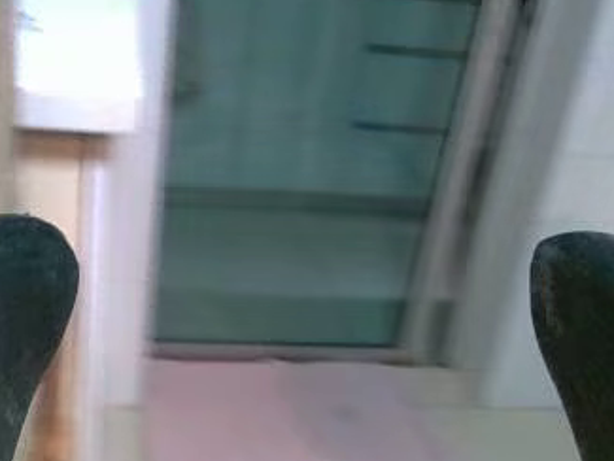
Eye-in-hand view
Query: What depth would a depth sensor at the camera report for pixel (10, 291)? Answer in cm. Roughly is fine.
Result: 8
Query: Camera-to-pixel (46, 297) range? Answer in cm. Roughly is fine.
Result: 9
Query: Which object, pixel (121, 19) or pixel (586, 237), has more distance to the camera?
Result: pixel (121, 19)
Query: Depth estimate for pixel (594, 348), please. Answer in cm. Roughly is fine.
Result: 9
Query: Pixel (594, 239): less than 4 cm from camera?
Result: No
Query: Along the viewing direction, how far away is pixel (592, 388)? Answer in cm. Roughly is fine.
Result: 9
